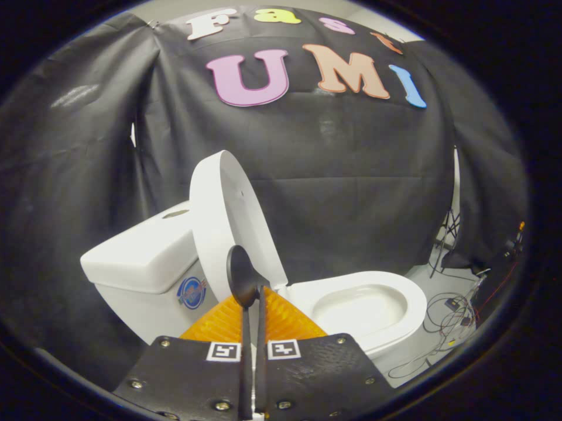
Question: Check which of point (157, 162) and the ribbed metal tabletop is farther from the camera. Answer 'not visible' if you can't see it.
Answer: not visible

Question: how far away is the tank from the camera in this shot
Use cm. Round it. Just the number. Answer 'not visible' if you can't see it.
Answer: 12

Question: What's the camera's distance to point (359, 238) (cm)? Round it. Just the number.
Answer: 77

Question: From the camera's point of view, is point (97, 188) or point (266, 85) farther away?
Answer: point (266, 85)

